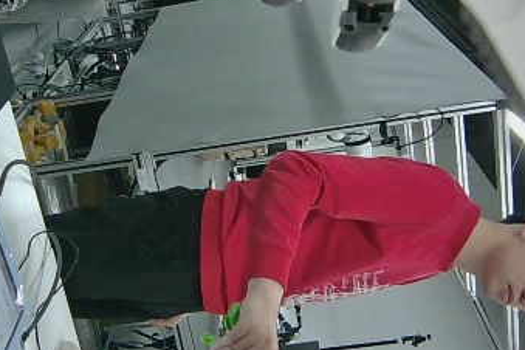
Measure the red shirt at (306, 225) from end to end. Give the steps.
Real size ≈ 61.0 cm
Opposite edges: (201, 238), (475, 205)
Size in pixels = √((475 − 201)² + (238 − 205)²) = 276 px
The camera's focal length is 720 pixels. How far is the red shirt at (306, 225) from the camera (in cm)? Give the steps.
Distance from the camera = focal length × real size ÷ size in pixels = 720 × 61.0 ÷ 276 = 159.1 cm
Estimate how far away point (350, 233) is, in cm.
155.6
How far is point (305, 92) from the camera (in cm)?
265.5
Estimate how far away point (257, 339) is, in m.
1.118
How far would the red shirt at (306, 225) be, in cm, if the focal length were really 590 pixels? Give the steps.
Distance from the camera = focal length × real size ÷ size in pixels = 590 × 61.0 ÷ 276 = 130.4 cm
